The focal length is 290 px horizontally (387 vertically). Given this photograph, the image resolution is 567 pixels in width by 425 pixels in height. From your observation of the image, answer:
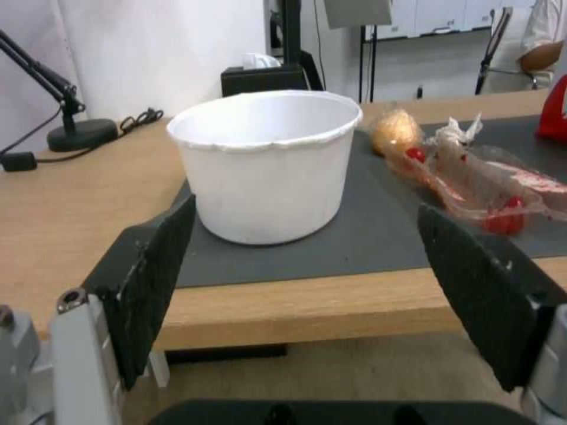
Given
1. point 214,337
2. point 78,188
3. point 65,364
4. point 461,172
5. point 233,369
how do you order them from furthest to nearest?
point 233,369 > point 78,188 > point 461,172 > point 214,337 > point 65,364

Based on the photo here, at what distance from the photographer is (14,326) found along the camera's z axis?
0.244 ft

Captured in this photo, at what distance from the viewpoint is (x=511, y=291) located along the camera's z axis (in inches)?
3.03

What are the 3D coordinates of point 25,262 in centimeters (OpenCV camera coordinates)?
(-29.5, 4.3, 32.8)

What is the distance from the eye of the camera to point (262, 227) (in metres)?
0.309

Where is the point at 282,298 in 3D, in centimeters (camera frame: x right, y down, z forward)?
(0.0, 5.9, 26.6)

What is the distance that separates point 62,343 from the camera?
66 mm

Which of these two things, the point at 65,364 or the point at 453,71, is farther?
the point at 453,71

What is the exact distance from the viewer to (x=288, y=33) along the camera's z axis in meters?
0.904

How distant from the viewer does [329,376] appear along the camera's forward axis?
1100mm

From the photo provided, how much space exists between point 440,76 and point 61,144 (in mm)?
3416

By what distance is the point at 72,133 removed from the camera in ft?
2.169

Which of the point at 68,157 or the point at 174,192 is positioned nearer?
the point at 174,192

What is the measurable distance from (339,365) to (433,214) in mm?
1128

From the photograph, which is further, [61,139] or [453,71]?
[453,71]

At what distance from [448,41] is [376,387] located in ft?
9.735

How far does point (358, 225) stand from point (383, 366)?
93.7 centimetres

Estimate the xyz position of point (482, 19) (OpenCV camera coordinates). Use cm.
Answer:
(196.4, -143.1, 279.1)

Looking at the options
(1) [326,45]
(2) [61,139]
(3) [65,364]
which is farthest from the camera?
(1) [326,45]

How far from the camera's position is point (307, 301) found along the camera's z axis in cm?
26.1

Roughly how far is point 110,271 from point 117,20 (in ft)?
2.987

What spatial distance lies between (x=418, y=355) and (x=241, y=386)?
707 mm

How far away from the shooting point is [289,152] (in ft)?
0.894
